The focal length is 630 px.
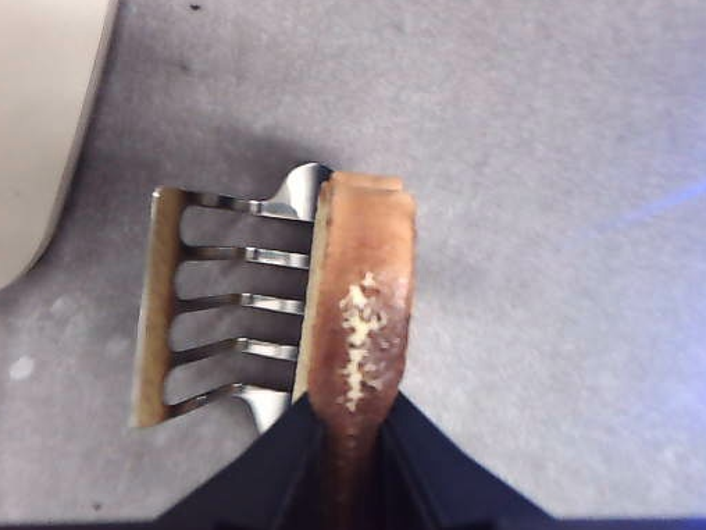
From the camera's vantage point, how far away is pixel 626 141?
0.239 meters

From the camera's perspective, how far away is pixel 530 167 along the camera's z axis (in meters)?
0.246

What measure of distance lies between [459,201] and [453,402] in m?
0.082

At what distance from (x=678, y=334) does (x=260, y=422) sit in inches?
6.70

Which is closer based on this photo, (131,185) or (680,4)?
(680,4)

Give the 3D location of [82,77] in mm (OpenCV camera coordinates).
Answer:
(-102, -71, 241)

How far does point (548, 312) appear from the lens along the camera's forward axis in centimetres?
24.8

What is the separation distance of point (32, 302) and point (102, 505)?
0.318 ft

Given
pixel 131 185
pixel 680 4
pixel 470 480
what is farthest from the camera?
pixel 131 185

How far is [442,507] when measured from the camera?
0.267ft

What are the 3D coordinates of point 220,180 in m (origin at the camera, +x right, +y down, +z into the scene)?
(-0.056, -0.036, 0.266)

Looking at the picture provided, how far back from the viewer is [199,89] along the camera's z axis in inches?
10.46

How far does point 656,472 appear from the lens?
0.245 m

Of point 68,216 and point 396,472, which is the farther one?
point 68,216

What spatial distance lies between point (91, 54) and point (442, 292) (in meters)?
0.164

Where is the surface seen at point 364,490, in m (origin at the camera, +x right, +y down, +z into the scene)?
(0.002, 0.038, 0.106)

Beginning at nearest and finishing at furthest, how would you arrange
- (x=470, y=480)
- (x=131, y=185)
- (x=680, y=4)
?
(x=470, y=480)
(x=680, y=4)
(x=131, y=185)

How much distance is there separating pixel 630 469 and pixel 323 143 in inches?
6.97

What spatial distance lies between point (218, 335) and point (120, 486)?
0.084 m

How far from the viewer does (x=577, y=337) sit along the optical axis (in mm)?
247

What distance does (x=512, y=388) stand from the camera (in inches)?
9.92

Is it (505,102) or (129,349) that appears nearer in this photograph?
(505,102)

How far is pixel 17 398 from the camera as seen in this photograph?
0.948 ft
